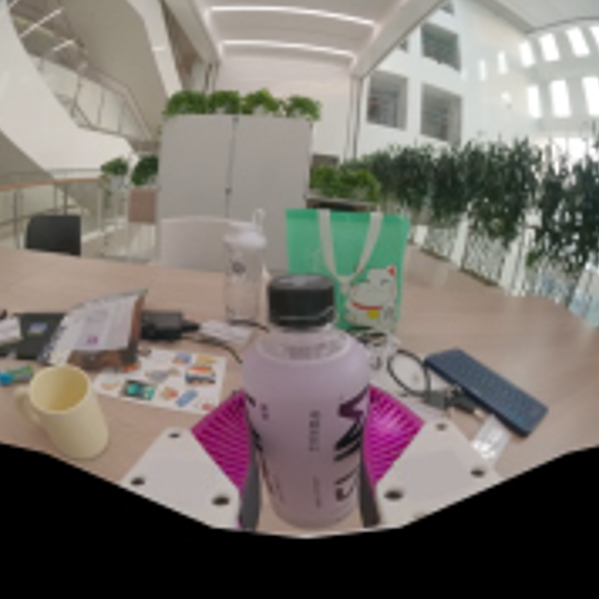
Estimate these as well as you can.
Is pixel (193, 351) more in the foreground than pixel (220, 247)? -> Yes
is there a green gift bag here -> Yes
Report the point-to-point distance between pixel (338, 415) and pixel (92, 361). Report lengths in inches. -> 18.9
